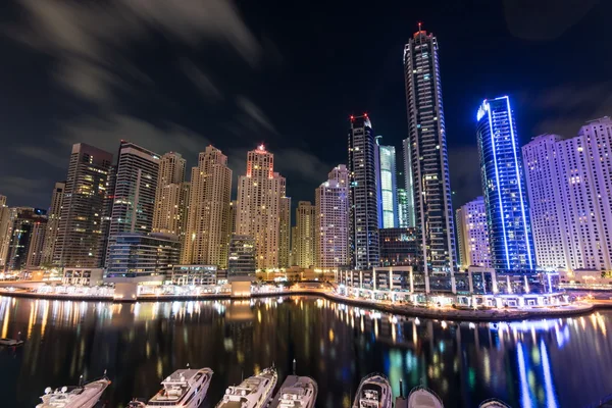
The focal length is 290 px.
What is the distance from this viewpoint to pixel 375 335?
60000 mm

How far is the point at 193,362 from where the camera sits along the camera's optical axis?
138 feet

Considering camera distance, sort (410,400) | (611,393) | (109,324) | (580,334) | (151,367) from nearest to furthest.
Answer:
(410,400), (611,393), (151,367), (580,334), (109,324)

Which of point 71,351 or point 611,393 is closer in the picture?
point 611,393

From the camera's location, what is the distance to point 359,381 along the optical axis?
116 ft

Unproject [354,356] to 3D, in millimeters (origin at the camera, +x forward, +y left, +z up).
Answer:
(45812, -7653, -24087)

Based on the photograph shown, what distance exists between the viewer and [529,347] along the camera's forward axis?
5000 centimetres

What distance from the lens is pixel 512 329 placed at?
6297 cm

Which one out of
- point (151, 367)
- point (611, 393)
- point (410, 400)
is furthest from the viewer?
point (151, 367)

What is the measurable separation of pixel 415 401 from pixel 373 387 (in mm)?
5116

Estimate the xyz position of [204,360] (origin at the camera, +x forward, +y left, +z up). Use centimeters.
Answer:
(4331, 1516, -2338)

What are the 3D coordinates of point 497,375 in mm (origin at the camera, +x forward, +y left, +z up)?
(37750, -24893, -22370)

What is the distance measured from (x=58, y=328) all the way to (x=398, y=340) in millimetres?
72844

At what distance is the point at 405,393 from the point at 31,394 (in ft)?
136

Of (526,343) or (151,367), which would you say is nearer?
(151,367)

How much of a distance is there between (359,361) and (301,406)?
21.1 meters

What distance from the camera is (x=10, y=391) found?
109 feet

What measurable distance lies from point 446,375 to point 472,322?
135ft

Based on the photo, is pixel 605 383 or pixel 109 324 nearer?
pixel 605 383

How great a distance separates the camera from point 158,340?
54.9m

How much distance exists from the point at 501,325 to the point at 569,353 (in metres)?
21.9

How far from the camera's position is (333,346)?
2030 inches

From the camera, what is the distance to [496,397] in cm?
3175
